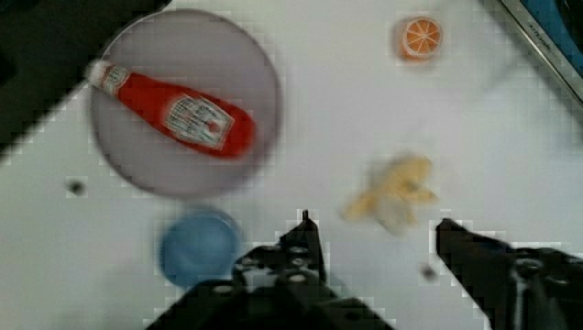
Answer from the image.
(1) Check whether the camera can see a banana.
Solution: Yes.
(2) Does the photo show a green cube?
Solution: No.
